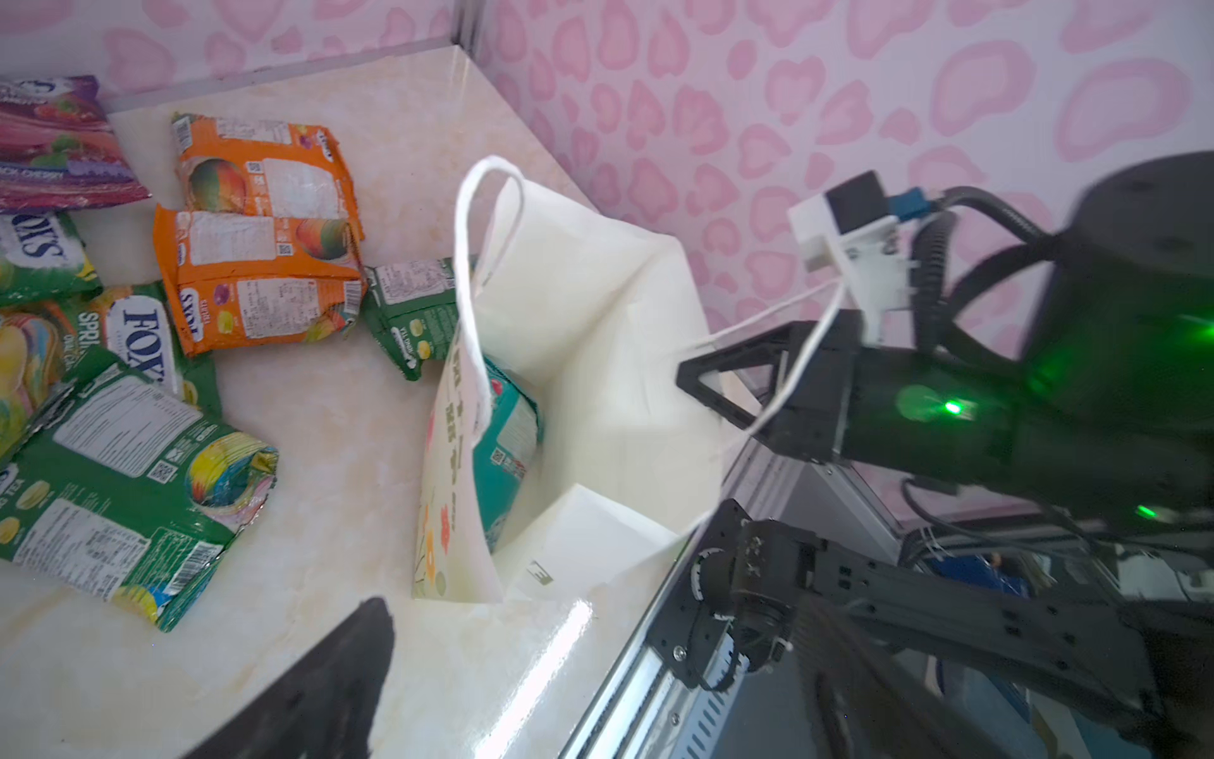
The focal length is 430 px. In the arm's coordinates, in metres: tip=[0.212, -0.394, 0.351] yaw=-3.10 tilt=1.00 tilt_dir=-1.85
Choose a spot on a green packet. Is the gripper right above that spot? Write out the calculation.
Green packet: at (411, 314)
Going straight down, the gripper lands at: (423, 607)
Offset right in the picture ≈ -0.055 m
Offset up in the picture ≈ 0.244 m
Picture right, in the arm's axes = (cos(yaw), sin(yaw)) = (cos(-3.10), sin(-3.10)) = (-0.999, -0.042)
Picture up, in the arm's axes = (-sin(yaw), cos(yaw)) = (0.042, -0.999)
Move = offset right × picture right + offset up × picture up = -0.055 × (-0.999, -0.042) + 0.244 × (0.042, -0.999) = (0.065, -0.241) m
Target = tip + move = (0.212, -0.394) + (0.065, -0.241) = (0.277, -0.635) m
Length of the move = √(0.065² + (-0.241)²) = 0.250 m
Lined up (within 0.02 m)? 0.250 ≥ 0.02, so no
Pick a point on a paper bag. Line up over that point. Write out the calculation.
Paper bag: at (579, 302)
Going straight down, the gripper lands at: (423, 607)
Offset right in the picture ≈ 0.061 m
Offset up in the picture ≈ 0.197 m
Picture right, in the arm's axes = (cos(yaw), sin(yaw)) = (cos(-3.10), sin(-3.10)) = (-0.999, -0.042)
Picture up, in the arm's axes = (-sin(yaw), cos(yaw)) = (0.042, -0.999)
Move = offset right × picture right + offset up × picture up = 0.061 × (-0.999, -0.042) + 0.197 × (0.042, -0.999) = (-0.053, -0.199) m
Target = tip + move = (0.212, -0.394) + (-0.053, -0.199) = (0.159, -0.593) m
Length of the move = √((-0.053)² + (-0.199)²) = 0.206 m
Lined up to begin with (within 0.02 m)? 0.206 ≥ 0.02, so no
